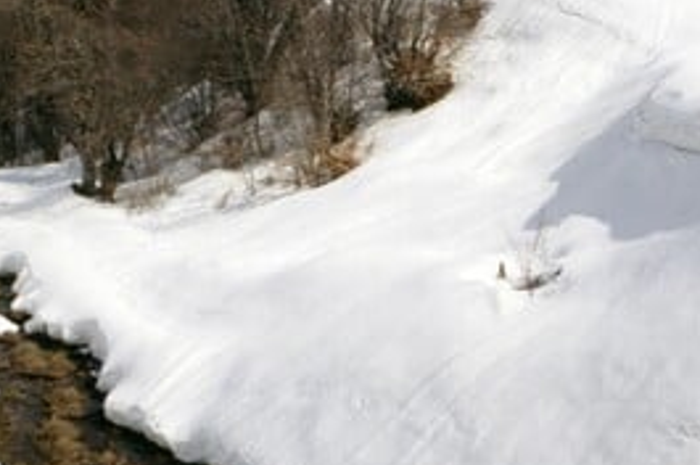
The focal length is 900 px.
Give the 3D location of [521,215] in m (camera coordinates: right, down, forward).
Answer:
(2.44, -0.24, 12.58)

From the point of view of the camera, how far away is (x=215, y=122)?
895 inches

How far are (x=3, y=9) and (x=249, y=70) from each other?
6.18 meters

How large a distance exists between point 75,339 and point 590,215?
7.85m

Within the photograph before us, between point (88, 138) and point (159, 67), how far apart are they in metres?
2.39

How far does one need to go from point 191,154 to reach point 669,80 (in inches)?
499

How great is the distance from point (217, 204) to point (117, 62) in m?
5.31

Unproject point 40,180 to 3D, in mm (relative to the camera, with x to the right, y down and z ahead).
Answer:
(-8892, -1532, 27182)

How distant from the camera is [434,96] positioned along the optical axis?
19.5 metres

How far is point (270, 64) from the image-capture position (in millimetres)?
21468

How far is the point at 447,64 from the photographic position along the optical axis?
19.9 metres

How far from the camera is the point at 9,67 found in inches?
1273

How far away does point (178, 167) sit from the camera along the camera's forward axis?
21980mm

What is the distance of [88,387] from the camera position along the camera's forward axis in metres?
12.5

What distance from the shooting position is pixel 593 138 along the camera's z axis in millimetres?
14323

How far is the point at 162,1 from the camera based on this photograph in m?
23.8

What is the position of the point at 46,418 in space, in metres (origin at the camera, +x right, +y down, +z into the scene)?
(-3.62, 2.23, 11.41)

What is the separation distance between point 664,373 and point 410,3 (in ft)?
44.1
